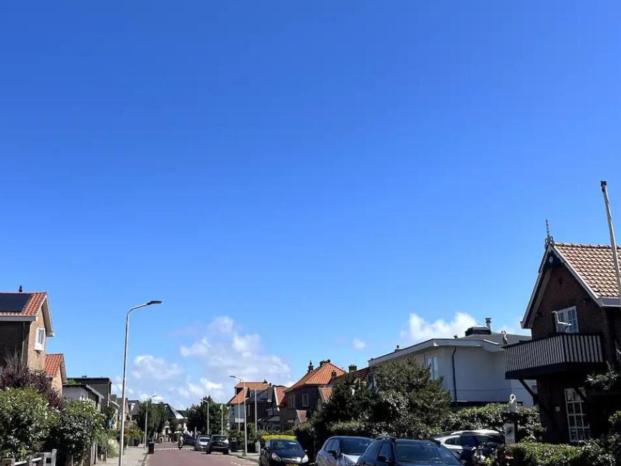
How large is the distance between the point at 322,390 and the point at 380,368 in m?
37.1

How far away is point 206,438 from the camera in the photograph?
7536cm

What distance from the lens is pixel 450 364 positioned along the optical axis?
133ft

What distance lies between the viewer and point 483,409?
3527 cm

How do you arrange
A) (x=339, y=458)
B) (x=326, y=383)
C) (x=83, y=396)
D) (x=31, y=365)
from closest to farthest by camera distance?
1. (x=339, y=458)
2. (x=31, y=365)
3. (x=83, y=396)
4. (x=326, y=383)

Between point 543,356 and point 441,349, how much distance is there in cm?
1633

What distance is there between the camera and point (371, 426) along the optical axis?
32.2 metres

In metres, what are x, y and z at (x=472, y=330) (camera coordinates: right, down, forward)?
(10.67, 6.50, 47.51)

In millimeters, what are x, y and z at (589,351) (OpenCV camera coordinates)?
(9069, 3895, 23719)

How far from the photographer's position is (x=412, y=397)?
31.4m

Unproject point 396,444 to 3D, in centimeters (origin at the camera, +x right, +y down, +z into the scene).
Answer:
(200, 497, 1659)

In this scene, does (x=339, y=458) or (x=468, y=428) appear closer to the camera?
(x=339, y=458)

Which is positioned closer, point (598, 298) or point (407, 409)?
point (598, 298)

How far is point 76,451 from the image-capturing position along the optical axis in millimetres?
29280

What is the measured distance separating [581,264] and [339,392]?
14.4 metres

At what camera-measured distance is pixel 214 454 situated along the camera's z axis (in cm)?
6543

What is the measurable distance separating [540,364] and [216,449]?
168 ft

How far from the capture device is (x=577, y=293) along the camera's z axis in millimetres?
25450

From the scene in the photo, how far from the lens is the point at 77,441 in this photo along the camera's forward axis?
28553 millimetres

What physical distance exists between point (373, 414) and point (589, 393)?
1193 cm

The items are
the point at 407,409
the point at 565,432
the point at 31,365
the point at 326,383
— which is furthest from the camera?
the point at 326,383

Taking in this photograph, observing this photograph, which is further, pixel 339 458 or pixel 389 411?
pixel 389 411

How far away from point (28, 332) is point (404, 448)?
94.4 ft
